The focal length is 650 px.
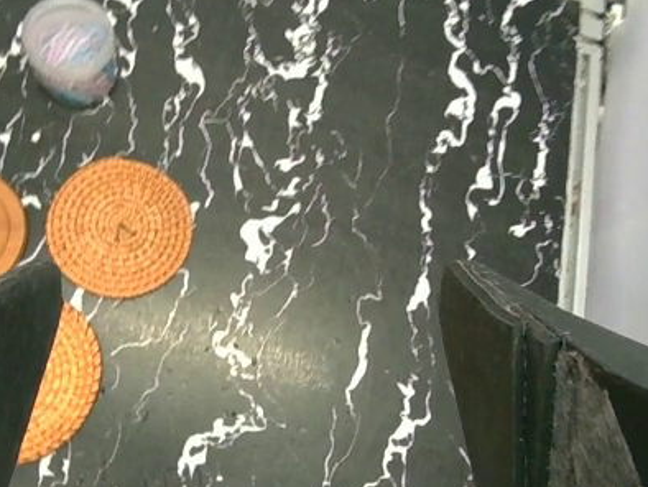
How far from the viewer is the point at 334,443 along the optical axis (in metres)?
0.447

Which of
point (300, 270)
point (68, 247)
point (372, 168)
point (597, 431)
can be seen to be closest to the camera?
point (597, 431)

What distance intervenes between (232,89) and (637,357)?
43.1cm

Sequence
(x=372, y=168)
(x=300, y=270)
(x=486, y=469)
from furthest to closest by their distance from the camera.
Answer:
(x=372, y=168)
(x=300, y=270)
(x=486, y=469)

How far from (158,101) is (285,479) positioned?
0.918ft

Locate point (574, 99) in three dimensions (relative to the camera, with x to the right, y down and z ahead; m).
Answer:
(0.214, -0.123, 0.558)

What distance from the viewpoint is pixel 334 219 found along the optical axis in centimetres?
48.2

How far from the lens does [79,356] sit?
0.414 meters

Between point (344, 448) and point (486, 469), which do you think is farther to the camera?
point (344, 448)

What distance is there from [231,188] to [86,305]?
0.129 meters

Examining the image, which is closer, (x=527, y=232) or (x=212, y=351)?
(x=212, y=351)

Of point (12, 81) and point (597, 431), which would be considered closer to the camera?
point (597, 431)

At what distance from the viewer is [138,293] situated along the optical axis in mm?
431

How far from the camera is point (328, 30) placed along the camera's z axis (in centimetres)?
51.6

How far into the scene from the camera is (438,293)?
19.22 inches

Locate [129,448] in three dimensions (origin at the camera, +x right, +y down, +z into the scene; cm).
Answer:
(-12.5, 13.1, 41.5)

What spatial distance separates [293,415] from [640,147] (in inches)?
13.91

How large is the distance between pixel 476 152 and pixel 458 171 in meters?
0.024

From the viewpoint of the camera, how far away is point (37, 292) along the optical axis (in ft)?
0.424

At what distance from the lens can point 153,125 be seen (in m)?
0.464

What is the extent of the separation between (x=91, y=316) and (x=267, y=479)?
0.158 metres

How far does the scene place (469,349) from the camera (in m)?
0.131

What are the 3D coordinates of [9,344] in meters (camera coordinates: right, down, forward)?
(-0.057, 0.019, 0.116)
